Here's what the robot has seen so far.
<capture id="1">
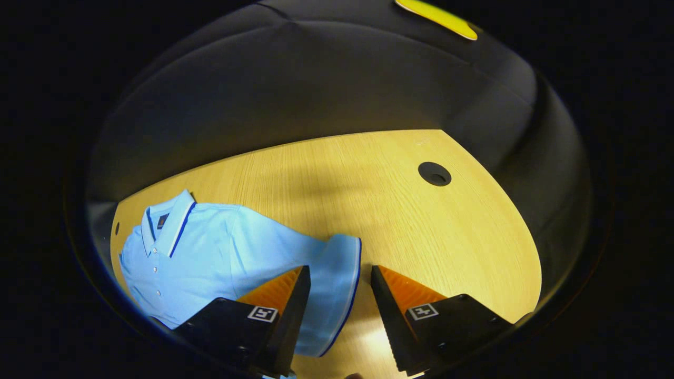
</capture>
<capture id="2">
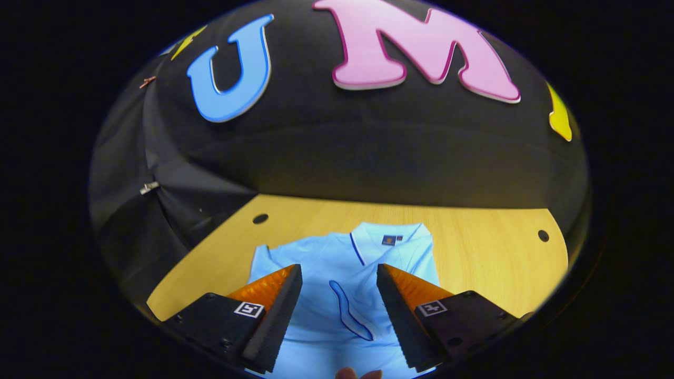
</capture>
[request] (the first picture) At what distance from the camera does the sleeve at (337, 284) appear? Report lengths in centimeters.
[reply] 13
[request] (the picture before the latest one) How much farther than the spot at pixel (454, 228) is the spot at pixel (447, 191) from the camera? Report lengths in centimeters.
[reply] 4
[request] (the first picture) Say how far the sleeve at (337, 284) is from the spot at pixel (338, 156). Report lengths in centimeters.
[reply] 20
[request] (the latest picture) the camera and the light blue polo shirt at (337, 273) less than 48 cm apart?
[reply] Yes.
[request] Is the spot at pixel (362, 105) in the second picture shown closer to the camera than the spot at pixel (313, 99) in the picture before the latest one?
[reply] No.
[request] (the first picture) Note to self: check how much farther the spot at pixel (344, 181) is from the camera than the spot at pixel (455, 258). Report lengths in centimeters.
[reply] 8
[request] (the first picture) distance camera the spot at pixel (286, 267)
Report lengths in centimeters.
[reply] 14
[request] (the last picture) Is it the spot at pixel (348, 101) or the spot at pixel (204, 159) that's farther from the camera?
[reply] spot at pixel (204, 159)
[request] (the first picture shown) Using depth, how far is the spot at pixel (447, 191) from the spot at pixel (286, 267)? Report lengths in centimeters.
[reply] 22
